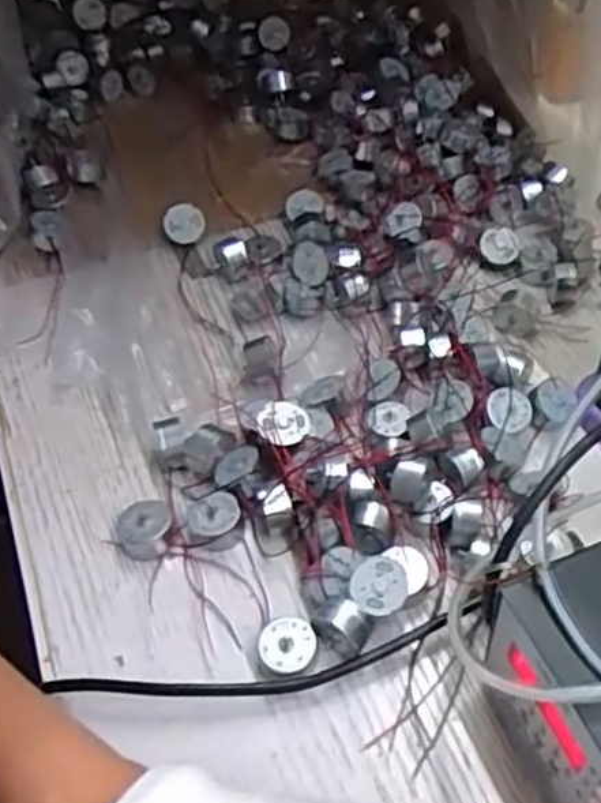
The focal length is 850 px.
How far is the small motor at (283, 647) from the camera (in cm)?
34.0
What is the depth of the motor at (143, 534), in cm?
37.5
